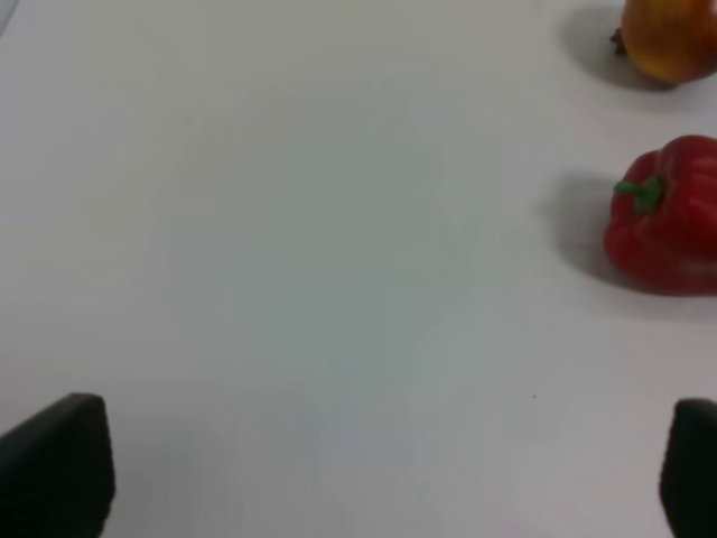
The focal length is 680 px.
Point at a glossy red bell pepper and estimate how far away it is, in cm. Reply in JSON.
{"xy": [661, 234], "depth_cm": 30.9}
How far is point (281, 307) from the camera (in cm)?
34.0
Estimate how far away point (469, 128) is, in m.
0.400
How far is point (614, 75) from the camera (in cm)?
42.8
